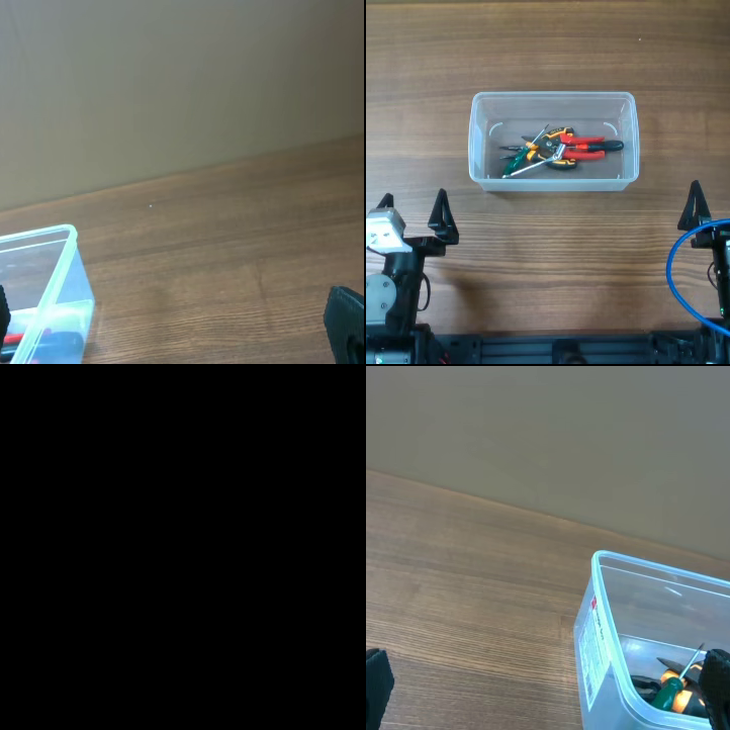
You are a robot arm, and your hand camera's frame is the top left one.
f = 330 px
How far is the surface at x=217, y=283 from where the picture was taken? I need it in inches.
It's roughly 14.1 inches from the lens.
Please estimate how far the surface at x=256, y=131 lies from the plain beige wall at x=149, y=82. I need it in inches.
approx 8.3 inches
Which of the two, the surface at x=256, y=131 or the surface at x=266, y=232, is further from the camera?
The surface at x=256, y=131 sits farther back.
The plain beige wall at x=149, y=82 closer than 10 inches to the lens? Yes or no?
No
Which lies at the greater depth: the surface at x=234, y=120 or the surface at x=319, y=288?
The surface at x=234, y=120 is more distant.
i need the depth for the surface at x=79, y=146
I need it in inches.
The camera is 23.8 inches from the surface at x=79, y=146.
Estimate depth: the surface at x=359, y=162. I need it in inches.
21.1 inches, roughly.
